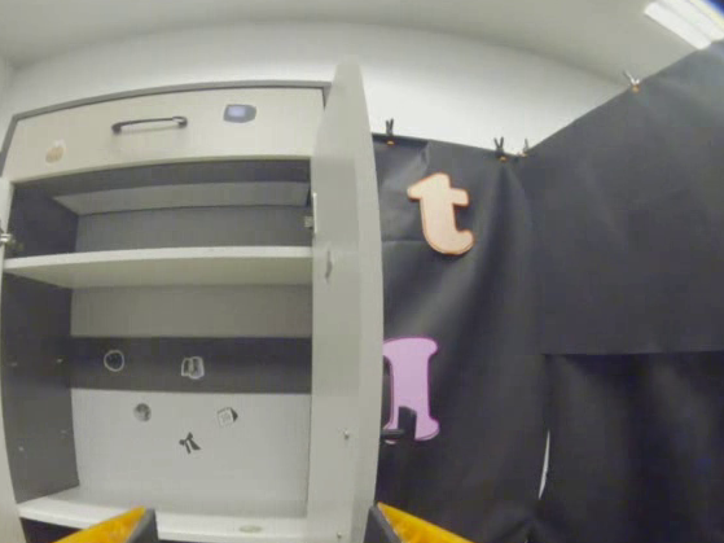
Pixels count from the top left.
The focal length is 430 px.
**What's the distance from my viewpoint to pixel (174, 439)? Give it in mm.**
739 millimeters.

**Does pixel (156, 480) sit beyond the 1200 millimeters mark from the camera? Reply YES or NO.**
NO.

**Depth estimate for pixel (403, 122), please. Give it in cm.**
137.9 centimeters.

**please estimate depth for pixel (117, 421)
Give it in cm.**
71.5 centimeters.

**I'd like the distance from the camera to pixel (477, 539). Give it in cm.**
101.1 centimeters.

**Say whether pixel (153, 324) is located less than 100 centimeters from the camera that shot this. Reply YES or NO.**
YES.

